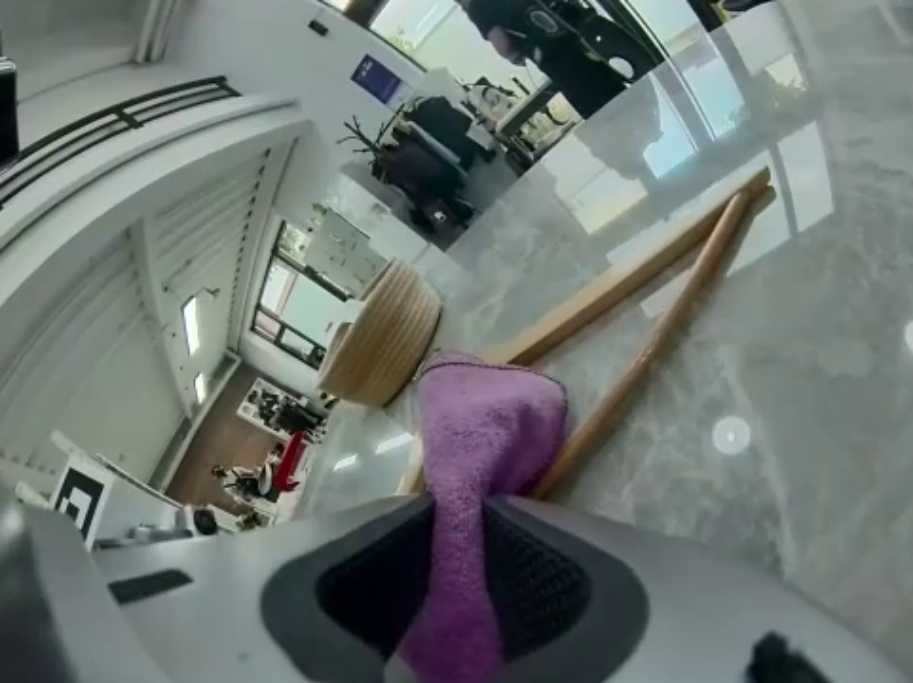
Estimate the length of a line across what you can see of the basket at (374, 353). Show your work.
True size ≈ 18.6 cm
Edge pixels: (348, 399), (418, 273)
Size in pixels = √((418 - 348)² + (399 - 273)²) = 144 px
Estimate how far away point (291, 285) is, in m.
4.252
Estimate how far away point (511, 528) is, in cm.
8.3
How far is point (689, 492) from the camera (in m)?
0.081
